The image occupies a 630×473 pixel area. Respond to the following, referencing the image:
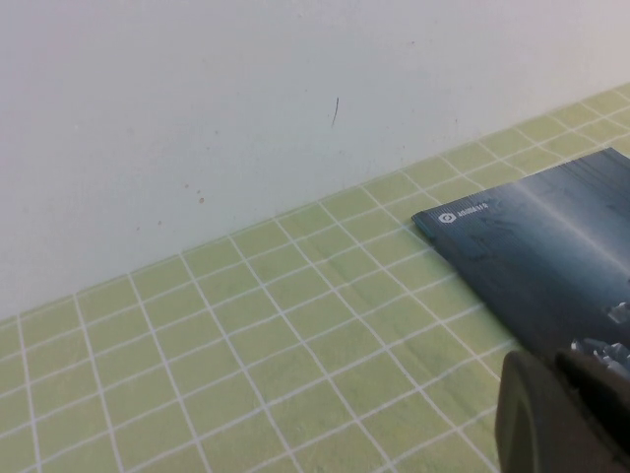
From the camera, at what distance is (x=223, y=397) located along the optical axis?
1.458 ft

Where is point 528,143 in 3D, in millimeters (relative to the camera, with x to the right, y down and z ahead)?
(257, -120, 711)

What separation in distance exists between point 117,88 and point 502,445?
18.09 inches

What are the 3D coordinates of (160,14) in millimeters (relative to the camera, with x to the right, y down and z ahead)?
(-119, -182, 473)

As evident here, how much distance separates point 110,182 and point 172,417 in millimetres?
222

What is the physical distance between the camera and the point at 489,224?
585 millimetres

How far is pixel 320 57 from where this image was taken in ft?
1.832

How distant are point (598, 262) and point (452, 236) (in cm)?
12.8

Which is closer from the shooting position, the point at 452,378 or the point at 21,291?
the point at 452,378

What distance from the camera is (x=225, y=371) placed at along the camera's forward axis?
46.6 centimetres

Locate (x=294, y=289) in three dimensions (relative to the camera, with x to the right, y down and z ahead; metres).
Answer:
(-0.015, 0.041, 0.539)

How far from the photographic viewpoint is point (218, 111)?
54.7 centimetres

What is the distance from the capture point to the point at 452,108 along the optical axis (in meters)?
0.657

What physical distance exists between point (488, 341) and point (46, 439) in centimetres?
33.5

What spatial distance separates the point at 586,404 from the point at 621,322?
0.416m

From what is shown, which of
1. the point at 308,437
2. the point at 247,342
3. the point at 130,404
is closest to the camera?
the point at 308,437

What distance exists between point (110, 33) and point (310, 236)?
0.260 m

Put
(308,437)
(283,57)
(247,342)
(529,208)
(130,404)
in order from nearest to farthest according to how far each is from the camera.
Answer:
1. (308,437)
2. (130,404)
3. (247,342)
4. (283,57)
5. (529,208)

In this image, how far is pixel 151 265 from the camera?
0.597m

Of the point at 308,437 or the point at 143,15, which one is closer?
the point at 308,437

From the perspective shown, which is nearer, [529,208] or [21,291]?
[21,291]

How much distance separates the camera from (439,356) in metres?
0.453

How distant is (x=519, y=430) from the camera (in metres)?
0.099
